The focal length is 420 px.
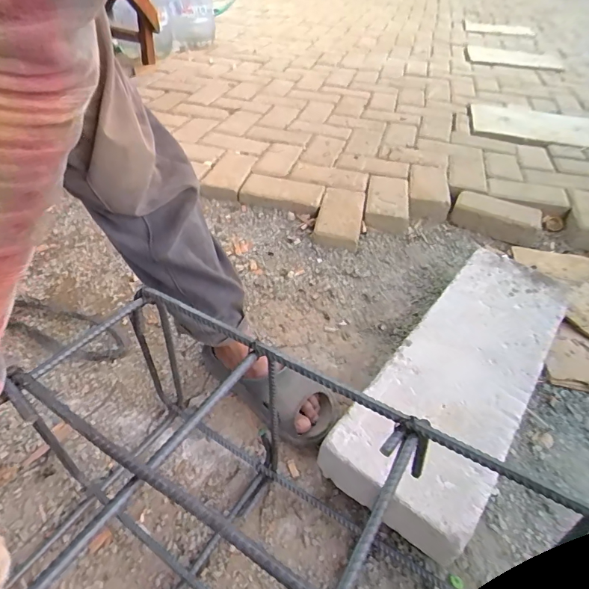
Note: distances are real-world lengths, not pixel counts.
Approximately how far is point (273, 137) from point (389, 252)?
23.04 inches

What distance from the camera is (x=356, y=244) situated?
92.5 cm

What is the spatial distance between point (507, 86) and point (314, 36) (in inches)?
41.40

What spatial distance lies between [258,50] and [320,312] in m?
1.536

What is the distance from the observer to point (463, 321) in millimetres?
690

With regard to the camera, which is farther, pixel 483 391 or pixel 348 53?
pixel 348 53

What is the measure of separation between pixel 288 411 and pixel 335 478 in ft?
0.382

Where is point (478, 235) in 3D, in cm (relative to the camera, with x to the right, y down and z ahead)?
(43.2, -13.7, 99.3)

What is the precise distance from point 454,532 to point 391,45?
6.834 ft

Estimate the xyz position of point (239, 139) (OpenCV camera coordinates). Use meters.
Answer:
(-0.165, -0.466, 1.274)

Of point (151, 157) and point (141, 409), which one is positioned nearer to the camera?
point (151, 157)

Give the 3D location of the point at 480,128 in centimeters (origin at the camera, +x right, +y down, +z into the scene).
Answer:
(58.4, -52.3, 133.2)

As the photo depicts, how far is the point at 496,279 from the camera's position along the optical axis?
760 millimetres

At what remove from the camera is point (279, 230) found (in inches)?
39.34

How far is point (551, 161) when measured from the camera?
1010mm

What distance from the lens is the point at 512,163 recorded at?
3.825 feet

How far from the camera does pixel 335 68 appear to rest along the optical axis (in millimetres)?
1766

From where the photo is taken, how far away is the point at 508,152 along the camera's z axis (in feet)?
3.882

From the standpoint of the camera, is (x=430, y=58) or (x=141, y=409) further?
(x=430, y=58)

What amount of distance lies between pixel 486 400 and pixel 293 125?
1.048 m

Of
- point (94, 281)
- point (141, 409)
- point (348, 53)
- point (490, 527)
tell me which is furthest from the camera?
point (348, 53)

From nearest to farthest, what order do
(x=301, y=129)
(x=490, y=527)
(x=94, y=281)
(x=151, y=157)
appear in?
1. (x=151, y=157)
2. (x=490, y=527)
3. (x=94, y=281)
4. (x=301, y=129)

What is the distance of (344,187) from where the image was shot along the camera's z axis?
1079 millimetres
